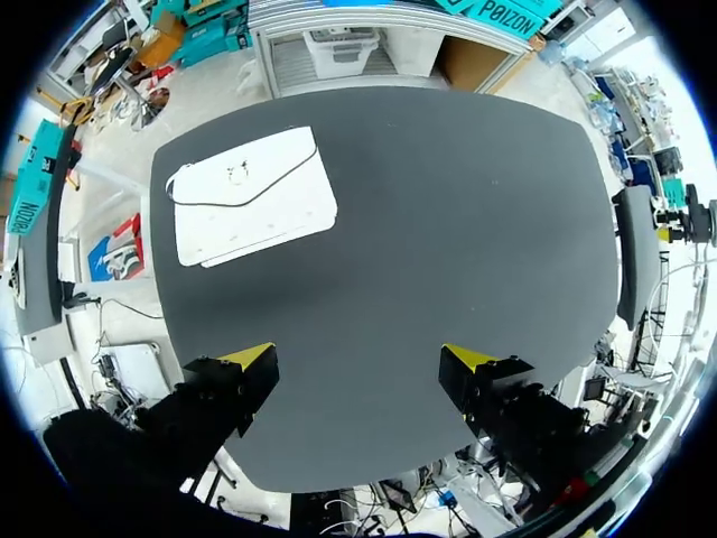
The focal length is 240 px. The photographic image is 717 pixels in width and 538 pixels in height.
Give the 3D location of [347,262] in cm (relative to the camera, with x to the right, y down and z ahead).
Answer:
(-1.3, -0.5, 31.0)

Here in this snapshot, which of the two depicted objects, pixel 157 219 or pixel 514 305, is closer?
pixel 157 219

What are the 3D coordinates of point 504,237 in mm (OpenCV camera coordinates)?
(247, -50, 344)

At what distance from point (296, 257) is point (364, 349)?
0.506 feet

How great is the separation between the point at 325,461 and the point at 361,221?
0.40m

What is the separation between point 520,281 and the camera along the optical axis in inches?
13.76

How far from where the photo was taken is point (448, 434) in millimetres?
336

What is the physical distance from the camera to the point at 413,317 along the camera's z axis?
322mm

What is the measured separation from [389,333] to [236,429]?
0.886 ft

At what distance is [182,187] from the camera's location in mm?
221

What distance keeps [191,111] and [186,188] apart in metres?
1.32

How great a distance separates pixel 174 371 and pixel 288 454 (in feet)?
3.63

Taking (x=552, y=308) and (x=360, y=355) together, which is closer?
(x=360, y=355)

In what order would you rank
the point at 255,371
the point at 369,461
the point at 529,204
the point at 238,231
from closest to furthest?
the point at 255,371, the point at 238,231, the point at 369,461, the point at 529,204

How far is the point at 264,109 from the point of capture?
0.29 metres

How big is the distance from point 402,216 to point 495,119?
0.31 meters

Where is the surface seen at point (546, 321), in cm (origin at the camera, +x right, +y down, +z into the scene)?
(38.5, 11.1, 36.3)

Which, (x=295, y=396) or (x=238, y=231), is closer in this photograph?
(x=238, y=231)

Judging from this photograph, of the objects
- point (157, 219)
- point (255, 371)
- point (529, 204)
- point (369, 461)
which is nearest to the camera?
point (255, 371)

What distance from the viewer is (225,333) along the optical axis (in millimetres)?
286

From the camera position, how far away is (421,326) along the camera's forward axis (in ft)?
1.06

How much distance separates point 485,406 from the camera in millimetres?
64

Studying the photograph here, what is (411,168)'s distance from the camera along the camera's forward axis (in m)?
0.32
